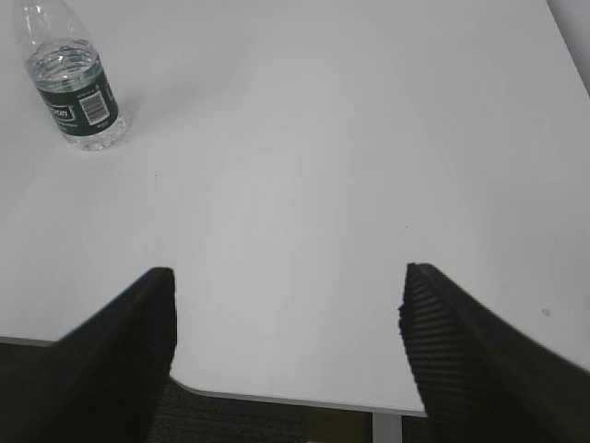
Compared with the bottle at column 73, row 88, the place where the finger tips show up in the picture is lower.
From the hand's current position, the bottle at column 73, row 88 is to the left.
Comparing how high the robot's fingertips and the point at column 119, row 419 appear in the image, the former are higher.
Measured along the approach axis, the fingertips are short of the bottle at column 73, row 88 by 28.9 cm.
